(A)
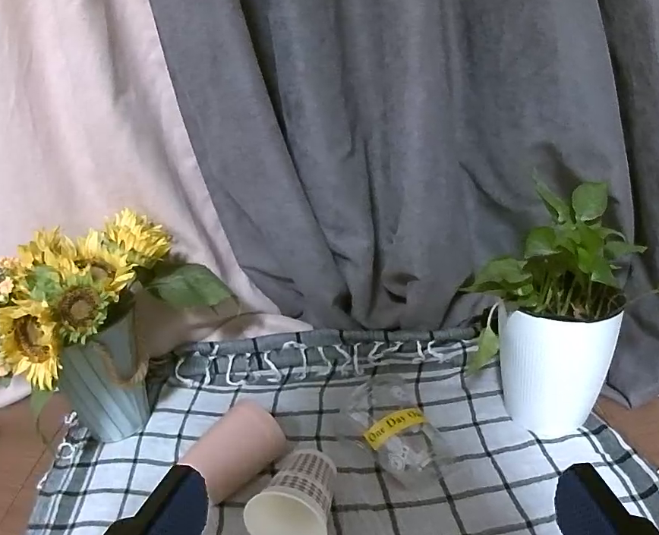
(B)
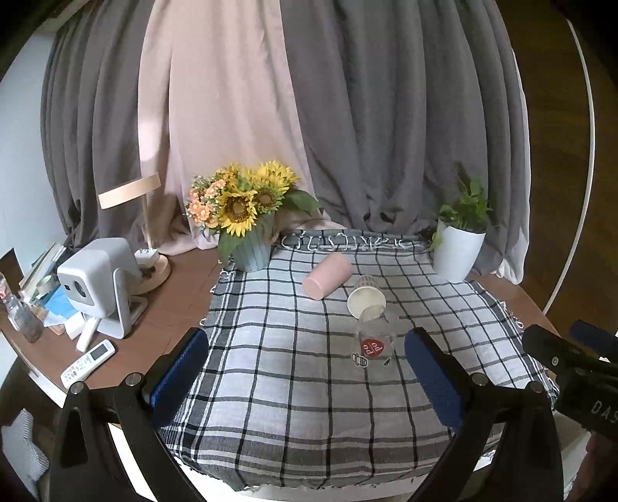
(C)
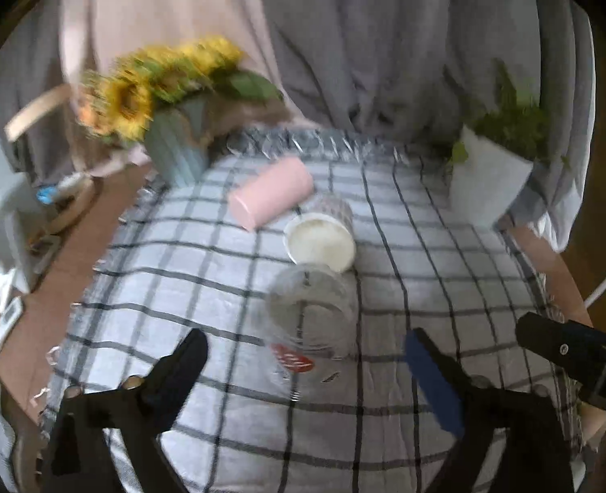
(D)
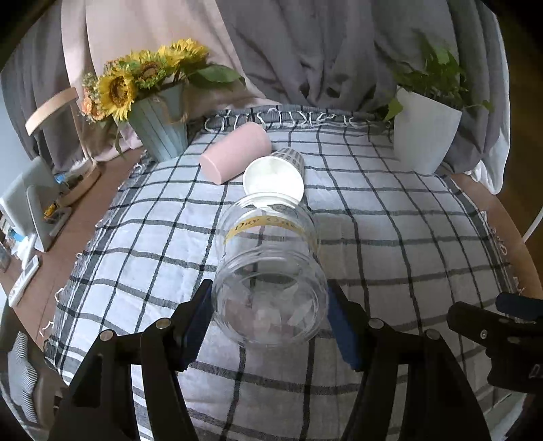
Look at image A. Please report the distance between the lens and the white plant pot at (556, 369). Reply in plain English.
The white plant pot at (556, 369) sits about 42.7 cm away.
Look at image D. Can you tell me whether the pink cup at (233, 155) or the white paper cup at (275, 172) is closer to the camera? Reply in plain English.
That would be the white paper cup.
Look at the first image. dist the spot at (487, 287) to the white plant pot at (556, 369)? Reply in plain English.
It's about 11.4 cm.
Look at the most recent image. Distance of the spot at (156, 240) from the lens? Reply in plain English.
Depth: 25.5 cm.
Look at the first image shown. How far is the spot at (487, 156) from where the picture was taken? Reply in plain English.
Roughly 57.7 cm from the viewpoint.
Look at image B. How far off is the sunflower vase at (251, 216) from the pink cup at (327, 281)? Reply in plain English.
About 20.8 cm.
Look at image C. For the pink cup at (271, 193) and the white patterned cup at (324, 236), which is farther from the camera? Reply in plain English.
Farther: the pink cup
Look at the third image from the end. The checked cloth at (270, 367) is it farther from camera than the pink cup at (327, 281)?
No.
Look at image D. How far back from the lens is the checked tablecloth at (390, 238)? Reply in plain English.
The depth is 22.9 cm.
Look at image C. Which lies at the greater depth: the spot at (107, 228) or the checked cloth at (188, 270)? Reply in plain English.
The spot at (107, 228), I'd say.
